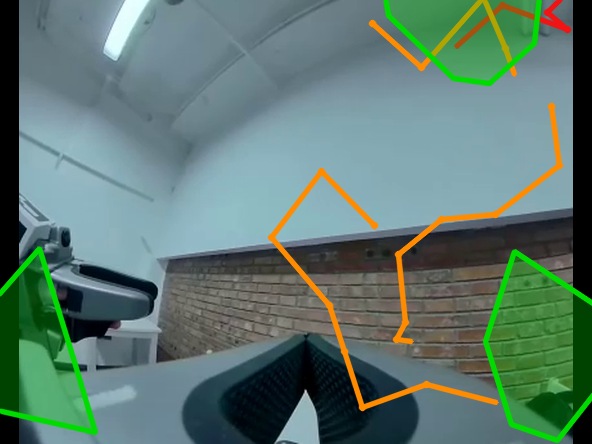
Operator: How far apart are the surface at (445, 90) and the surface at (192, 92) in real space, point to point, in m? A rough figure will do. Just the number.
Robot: 2.5
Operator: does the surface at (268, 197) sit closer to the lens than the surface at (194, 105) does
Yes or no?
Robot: Yes.
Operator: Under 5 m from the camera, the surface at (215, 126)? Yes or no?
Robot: Yes.
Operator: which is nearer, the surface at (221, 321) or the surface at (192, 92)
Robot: surface at (221, 321)
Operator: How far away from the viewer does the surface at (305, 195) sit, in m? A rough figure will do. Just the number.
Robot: 1.0
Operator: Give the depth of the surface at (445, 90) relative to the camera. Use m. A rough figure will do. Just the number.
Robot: 0.8
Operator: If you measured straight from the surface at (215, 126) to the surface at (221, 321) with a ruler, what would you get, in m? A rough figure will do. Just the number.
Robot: 2.3
